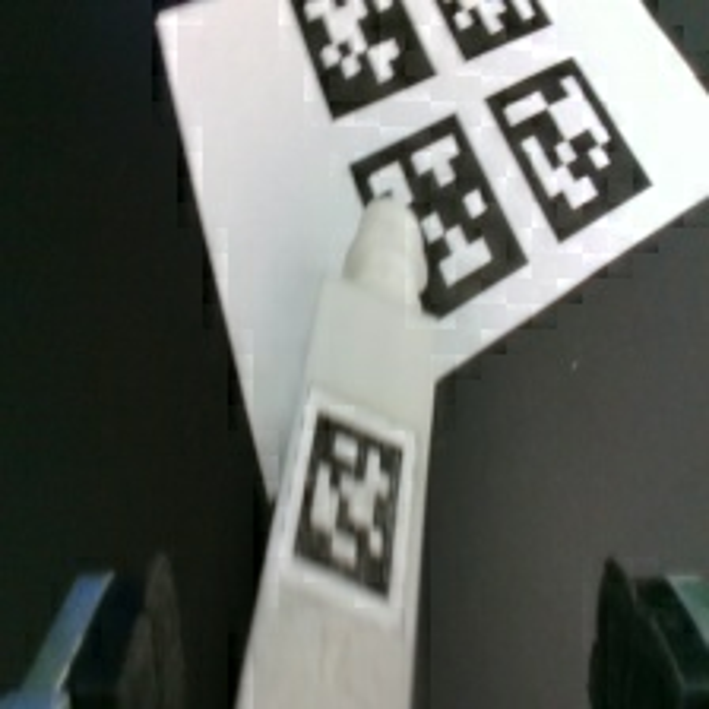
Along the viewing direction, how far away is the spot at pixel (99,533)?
130 mm.
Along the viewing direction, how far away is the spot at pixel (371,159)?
186 mm.
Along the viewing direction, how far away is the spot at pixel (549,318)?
166 mm.
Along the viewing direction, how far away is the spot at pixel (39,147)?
174 mm.
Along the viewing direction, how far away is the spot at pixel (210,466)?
138 mm.
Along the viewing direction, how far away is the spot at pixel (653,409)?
157 mm.
